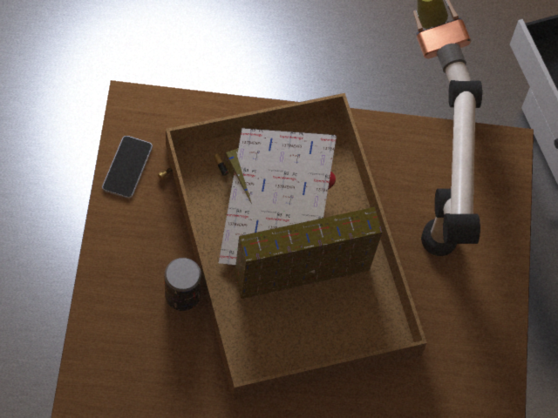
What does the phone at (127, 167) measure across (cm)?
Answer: roughly 7 centimetres
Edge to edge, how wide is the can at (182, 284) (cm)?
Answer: roughly 7 centimetres
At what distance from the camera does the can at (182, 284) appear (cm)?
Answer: roughly 306 centimetres
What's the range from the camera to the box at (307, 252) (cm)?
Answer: roughly 302 centimetres
